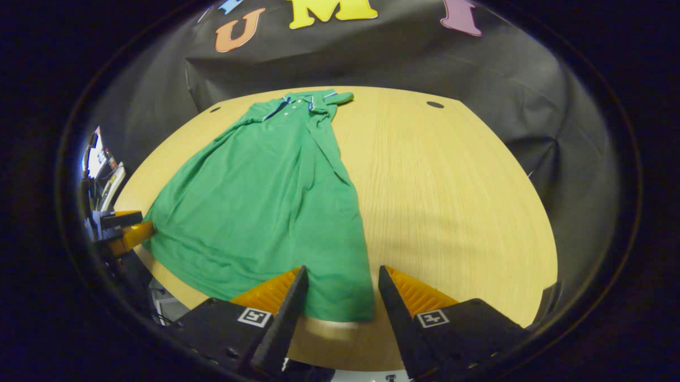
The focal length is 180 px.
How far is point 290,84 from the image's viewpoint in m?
0.621

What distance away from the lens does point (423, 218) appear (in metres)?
0.177

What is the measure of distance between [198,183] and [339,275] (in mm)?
264

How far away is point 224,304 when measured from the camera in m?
0.062

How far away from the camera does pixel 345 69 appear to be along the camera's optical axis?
522 mm

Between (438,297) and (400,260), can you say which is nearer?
(438,297)

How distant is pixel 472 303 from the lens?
0.188 ft

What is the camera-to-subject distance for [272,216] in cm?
18.5

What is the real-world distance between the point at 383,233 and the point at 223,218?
0.608ft

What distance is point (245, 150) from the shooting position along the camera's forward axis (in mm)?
274

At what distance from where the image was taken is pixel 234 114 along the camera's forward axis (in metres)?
0.439

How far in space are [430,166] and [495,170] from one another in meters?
0.142

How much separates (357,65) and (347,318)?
29.34 inches

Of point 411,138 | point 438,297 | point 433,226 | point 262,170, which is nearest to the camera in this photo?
point 438,297

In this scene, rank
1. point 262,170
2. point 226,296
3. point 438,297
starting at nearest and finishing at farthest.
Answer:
point 438,297
point 226,296
point 262,170

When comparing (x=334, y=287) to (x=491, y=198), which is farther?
(x=491, y=198)

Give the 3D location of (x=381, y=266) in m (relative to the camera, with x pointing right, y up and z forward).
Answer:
(0.035, -0.072, 0.135)

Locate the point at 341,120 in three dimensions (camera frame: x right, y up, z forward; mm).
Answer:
(3, 161, 336)

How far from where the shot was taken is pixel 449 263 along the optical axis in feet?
0.452

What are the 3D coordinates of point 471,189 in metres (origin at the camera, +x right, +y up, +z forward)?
(0.182, 0.004, 0.199)

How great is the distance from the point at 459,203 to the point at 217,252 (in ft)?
0.951

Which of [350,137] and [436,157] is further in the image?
[350,137]

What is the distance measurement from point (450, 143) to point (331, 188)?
241 mm
